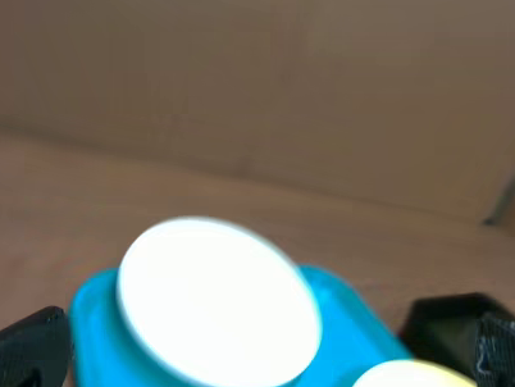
How far must the arm move sideways so the gripper is aligned with the white plate at x=220, y=309?
[A] 0.05 metres left [B] 0.05 metres right
[A] 0.05 metres left
Sideways adjustment for the blue tray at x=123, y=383?
[A] 0.10 metres right [B] 0.10 metres left
[B] 0.10 metres left
How far must you still advance to be level with the white plate at x=220, y=309?
[A] 0.49 metres [B] 0.33 metres [C] 0.22 metres
[C] 0.22 metres
Along the approach direction, how far must the gripper still advance to reach the blue tray?
[A] 0.09 metres [B] 0.26 metres [C] 0.18 metres [D] 0.12 metres
[D] 0.12 metres
